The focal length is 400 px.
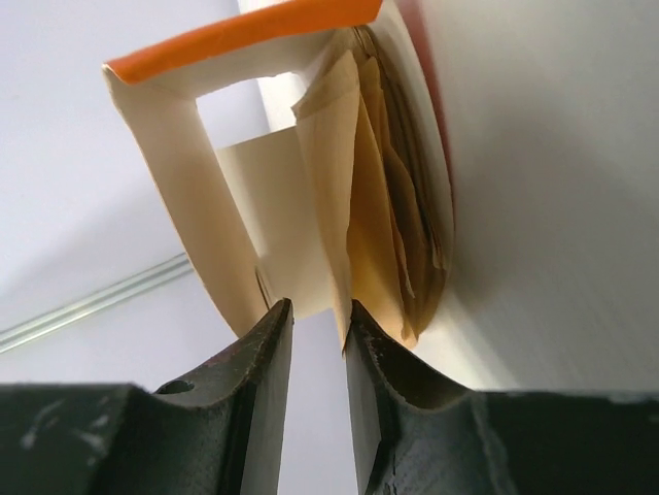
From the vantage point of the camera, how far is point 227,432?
4.8 centimetres

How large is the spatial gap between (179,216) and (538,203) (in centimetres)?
9.5

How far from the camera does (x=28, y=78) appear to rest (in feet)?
0.940

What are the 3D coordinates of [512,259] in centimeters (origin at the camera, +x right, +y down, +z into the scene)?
(3.6, 0.2, 7.8)

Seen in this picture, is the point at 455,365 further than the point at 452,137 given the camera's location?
Yes

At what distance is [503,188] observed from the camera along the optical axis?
71 mm

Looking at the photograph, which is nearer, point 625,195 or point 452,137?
point 625,195

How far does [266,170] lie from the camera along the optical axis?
0.150 meters

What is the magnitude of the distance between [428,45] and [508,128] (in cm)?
2.5

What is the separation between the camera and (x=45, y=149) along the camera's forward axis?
35.9 cm

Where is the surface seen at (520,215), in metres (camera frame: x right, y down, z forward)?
(0.033, -0.006, 0.069)

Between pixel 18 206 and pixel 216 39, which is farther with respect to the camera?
pixel 18 206

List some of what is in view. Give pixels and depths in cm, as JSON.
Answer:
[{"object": "carton", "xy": [236, 36], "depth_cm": 8.6}]

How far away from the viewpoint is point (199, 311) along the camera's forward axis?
0.751m

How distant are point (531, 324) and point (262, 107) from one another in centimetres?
40.6

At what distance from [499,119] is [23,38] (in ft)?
1.052

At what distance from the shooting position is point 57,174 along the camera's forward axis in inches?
15.68

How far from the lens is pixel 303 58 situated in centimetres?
12.0
